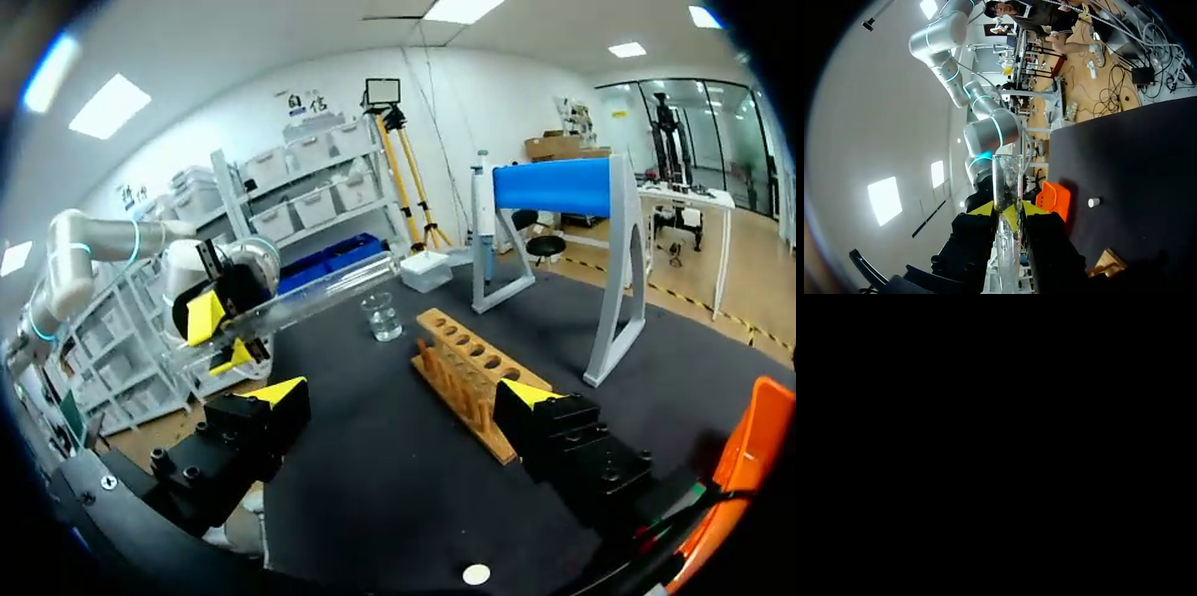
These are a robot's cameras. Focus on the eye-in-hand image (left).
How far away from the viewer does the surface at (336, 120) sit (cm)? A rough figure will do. Somewhere near 201 centimeters.
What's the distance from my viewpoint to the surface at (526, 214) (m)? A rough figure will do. It's roughly 1.78 meters from the lens.
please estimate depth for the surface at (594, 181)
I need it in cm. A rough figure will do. 22 centimeters, roughly.
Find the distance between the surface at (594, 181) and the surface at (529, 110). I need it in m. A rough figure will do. I get 3.71 meters.
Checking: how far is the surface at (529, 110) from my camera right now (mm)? It's about 2667 millimeters away.
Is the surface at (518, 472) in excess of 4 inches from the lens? Yes
